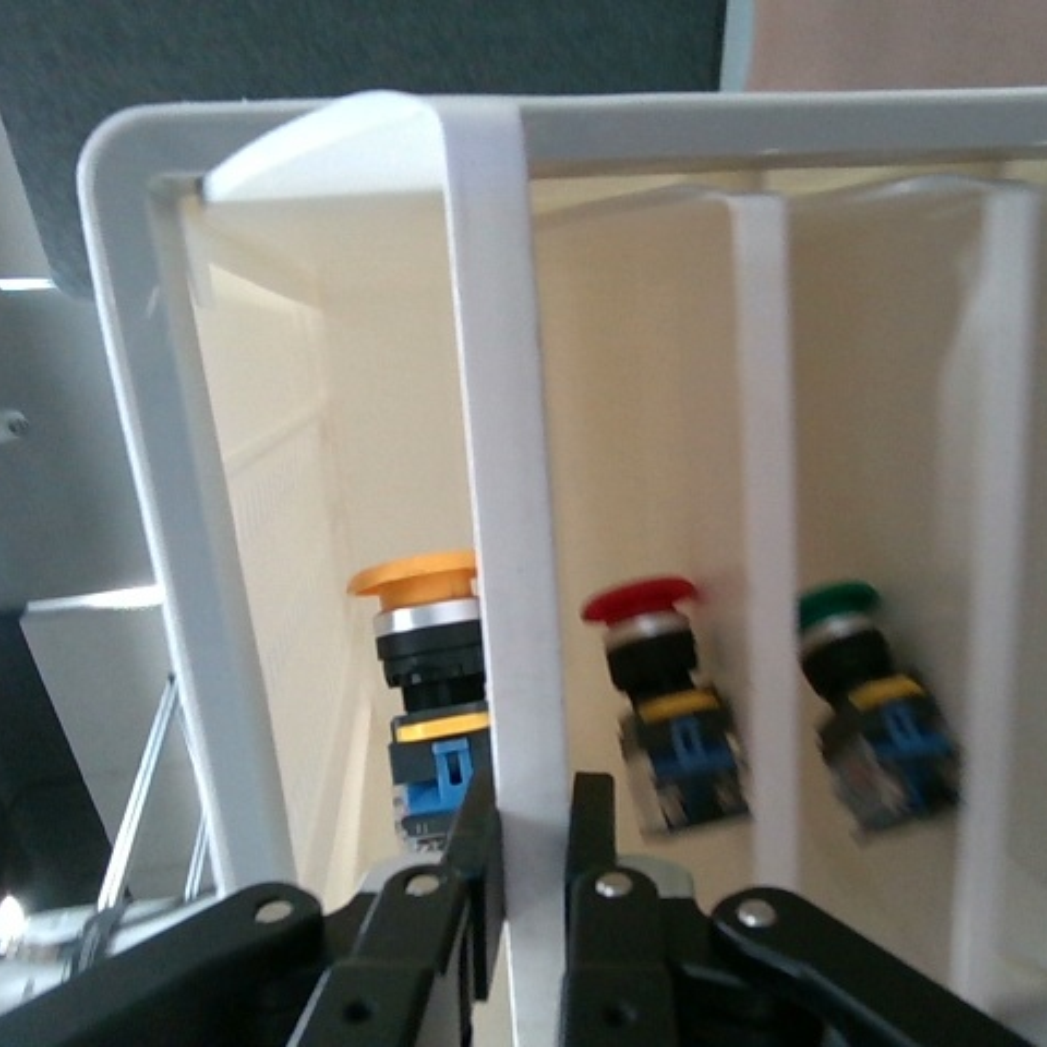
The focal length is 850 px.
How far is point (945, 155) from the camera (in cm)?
19.5
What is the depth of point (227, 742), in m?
0.18
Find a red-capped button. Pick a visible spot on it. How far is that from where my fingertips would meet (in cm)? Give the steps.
Where the fingertips would meet: pixel (540, 852), depth ≈ 16.4 cm
Red-capped button: pixel (657, 594), depth ≈ 26.7 cm
Ahead = object depth - fingertip depth = 26.7 - 16.4 = 10.3 cm
Right of the fingertips ≈ 3.0 cm
Down from the fingertips ≈ -4.3 cm
Distance = √(ahead² + right² + down²) = √(10.3² + 3.0² + (-4.3)²) = 11.6 cm
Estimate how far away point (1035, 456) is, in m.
0.27
